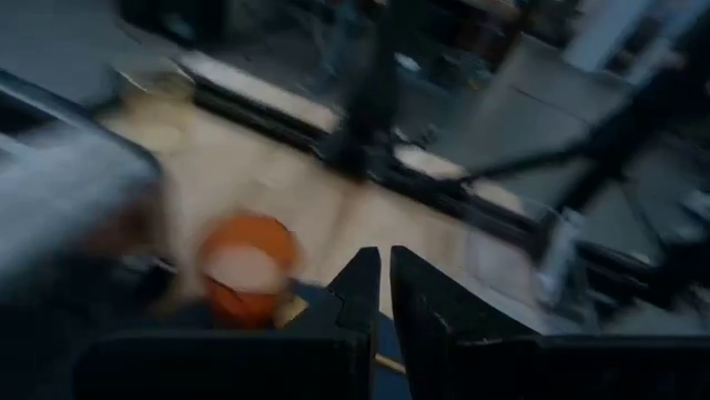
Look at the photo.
### Determine whether the surface at (72,58) is positioned farther from the camera than the surface at (310,186).
Yes.

### Could you check which is nearer to the camera, the surface at (359,291) or the surface at (584,332)? Answer in a sentence.
The nearer one is the surface at (359,291).

### Would you say the surface at (306,37) or the surface at (622,305) is farther from the camera? Answer in a sentence.
It would be the surface at (306,37).

### Checking: how far is the surface at (592,299) from my camera right now (centimeters)? Tell me briefly.
About 66.4 cm.

